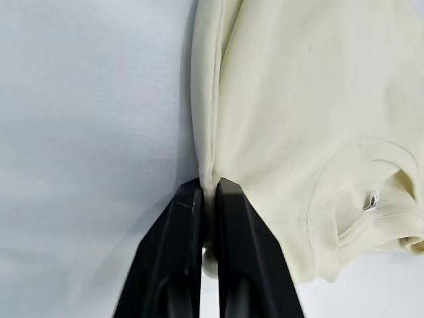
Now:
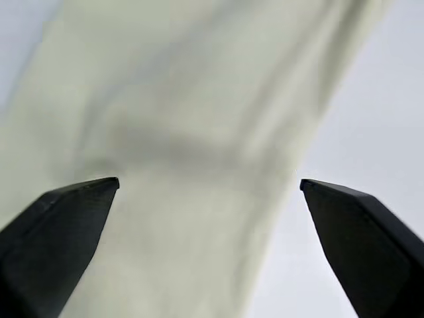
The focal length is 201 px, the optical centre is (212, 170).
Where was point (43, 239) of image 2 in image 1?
on the gripper
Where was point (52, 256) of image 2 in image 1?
on the gripper
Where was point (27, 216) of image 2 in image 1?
on the gripper
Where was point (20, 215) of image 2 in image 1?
on the gripper
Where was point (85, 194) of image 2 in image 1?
on the gripper
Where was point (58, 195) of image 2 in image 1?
on the gripper
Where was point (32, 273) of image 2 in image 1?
on the gripper
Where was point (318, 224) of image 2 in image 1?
on the gripper
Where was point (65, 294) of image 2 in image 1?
on the gripper
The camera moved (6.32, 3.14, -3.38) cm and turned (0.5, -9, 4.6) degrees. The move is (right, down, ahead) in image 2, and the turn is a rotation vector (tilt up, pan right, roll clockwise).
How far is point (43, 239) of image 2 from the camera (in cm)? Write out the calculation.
Same point in image 1: it moves with the camera, so can't triangulate
Depth by eye ≈ 5.7 cm
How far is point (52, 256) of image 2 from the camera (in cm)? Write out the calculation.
Same point in image 1: it moves with the camera, so can't triangulate
Depth by eye ≈ 6.0 cm
